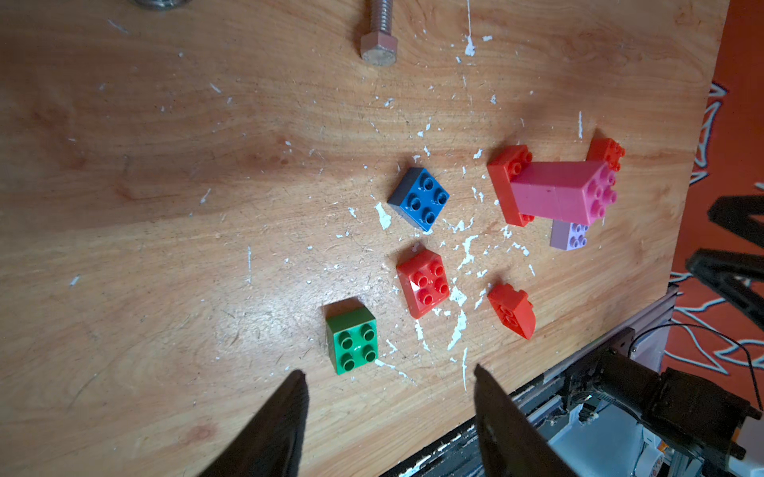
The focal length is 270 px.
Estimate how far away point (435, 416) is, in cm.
27.1
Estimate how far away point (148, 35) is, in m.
0.123
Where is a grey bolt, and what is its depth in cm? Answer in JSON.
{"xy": [378, 42], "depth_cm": 15.2}
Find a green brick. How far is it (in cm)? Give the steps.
Pixel: (351, 328)
Opposite edges: (328, 348), (377, 332)
Apparent span = √((377 − 328)² + (348 − 332)²) = 52 px
Real span ≈ 3.4 cm
Depth = focal length × real span / apparent span = 270 × 3.4 / 52 = 17.7 cm
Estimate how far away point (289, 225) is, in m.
0.168
